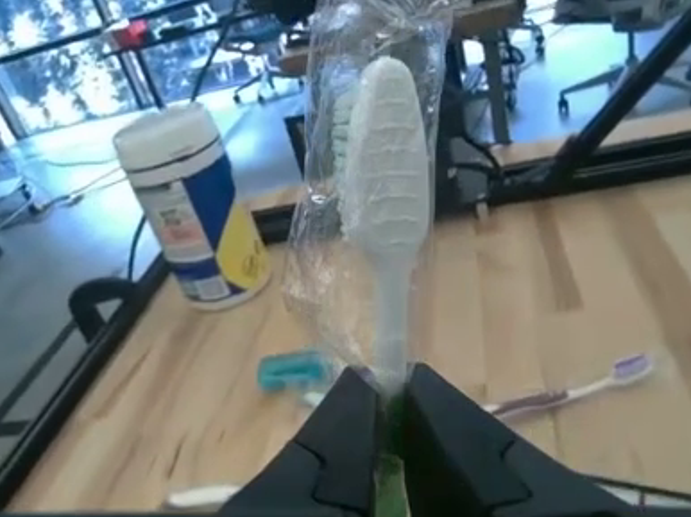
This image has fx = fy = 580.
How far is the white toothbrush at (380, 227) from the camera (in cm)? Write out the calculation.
Real size: about 1.5 cm
Endpoints: (343, 231), (430, 223)
Apparent size = sqrt((430 - 343)^2 + (231 - 223)^2) = 87 px
Depth = focal length * real size / apparent size = 580 * 1.5 / 87 = 10.0 cm
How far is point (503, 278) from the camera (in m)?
0.569
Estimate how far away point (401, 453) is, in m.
0.093
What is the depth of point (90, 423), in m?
0.551
